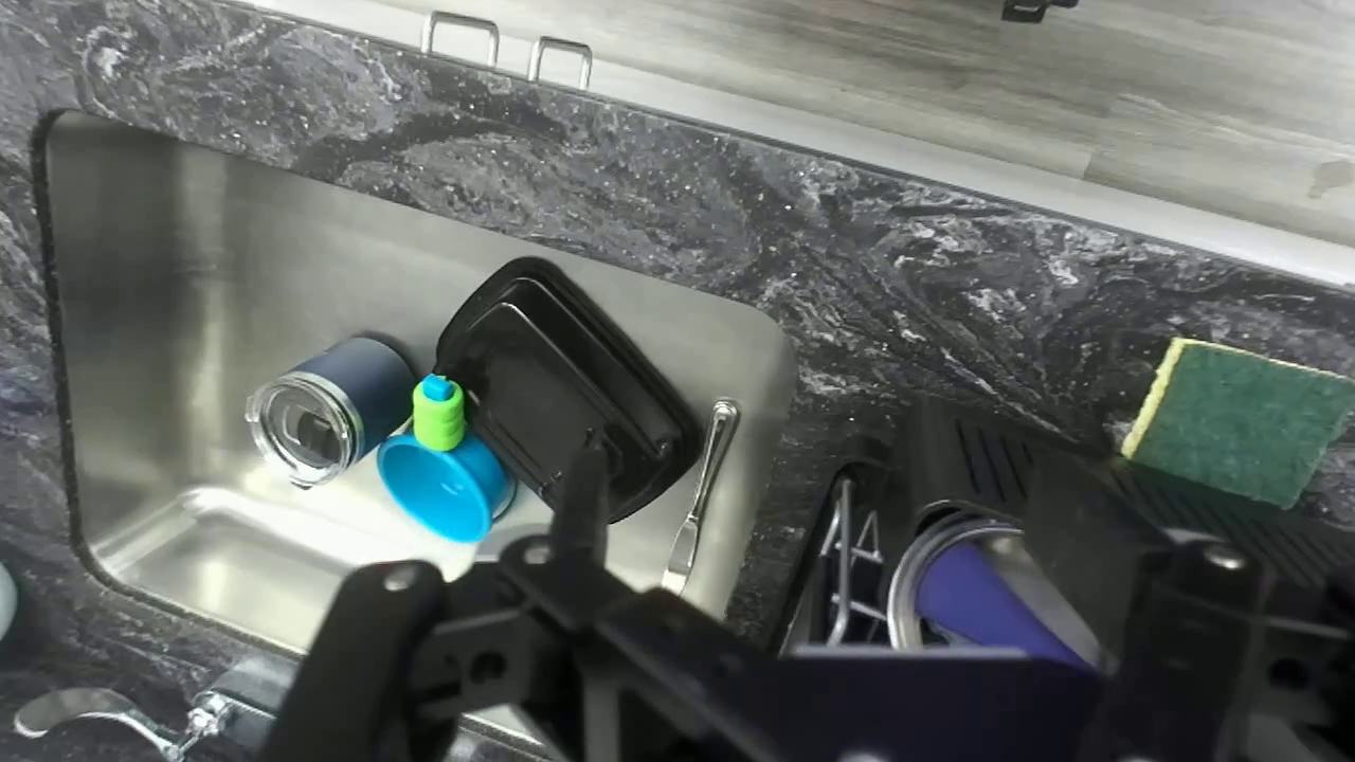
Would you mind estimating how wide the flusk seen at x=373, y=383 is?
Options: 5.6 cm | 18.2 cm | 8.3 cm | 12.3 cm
8.3 cm
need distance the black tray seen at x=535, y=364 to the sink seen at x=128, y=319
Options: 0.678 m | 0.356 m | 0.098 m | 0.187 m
0.356 m
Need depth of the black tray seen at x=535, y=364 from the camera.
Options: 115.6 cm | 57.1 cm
57.1 cm
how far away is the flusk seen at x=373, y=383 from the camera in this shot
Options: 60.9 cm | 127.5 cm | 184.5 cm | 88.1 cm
60.9 cm
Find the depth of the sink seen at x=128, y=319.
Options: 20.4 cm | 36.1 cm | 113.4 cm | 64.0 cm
64.0 cm
